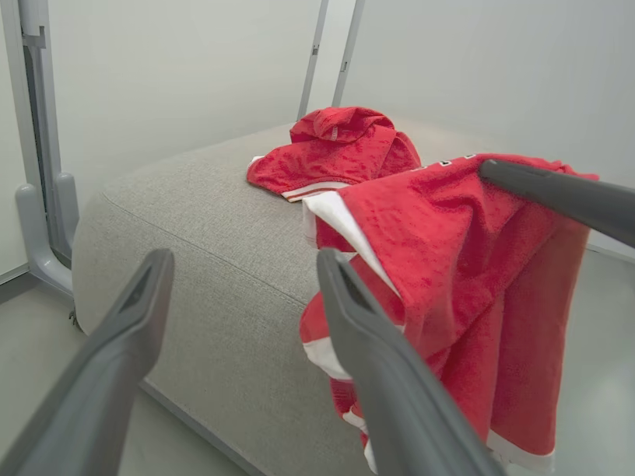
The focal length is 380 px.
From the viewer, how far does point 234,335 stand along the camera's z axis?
0.37 meters

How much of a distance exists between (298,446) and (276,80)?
1162 mm

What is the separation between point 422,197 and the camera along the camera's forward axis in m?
0.21

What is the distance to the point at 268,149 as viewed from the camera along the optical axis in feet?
2.08

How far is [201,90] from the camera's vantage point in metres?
0.95

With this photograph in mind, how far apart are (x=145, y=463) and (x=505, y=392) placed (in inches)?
19.82

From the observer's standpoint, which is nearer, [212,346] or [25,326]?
[212,346]

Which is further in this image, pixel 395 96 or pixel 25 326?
pixel 395 96

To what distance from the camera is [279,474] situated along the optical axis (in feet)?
1.35

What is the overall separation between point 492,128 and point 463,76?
19.6 cm

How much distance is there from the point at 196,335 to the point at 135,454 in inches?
10.56

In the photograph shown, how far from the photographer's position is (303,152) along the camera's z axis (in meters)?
0.46

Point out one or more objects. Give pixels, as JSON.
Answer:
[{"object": "hanging garment", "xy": [461, 275]}]

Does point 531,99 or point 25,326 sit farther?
point 531,99

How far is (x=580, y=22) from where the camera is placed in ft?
3.74

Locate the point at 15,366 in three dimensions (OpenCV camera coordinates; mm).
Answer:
(-509, 221, 563)

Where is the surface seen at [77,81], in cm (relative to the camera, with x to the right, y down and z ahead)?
(-43.8, -29.0, 62.8)

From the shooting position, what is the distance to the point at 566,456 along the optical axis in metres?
0.70
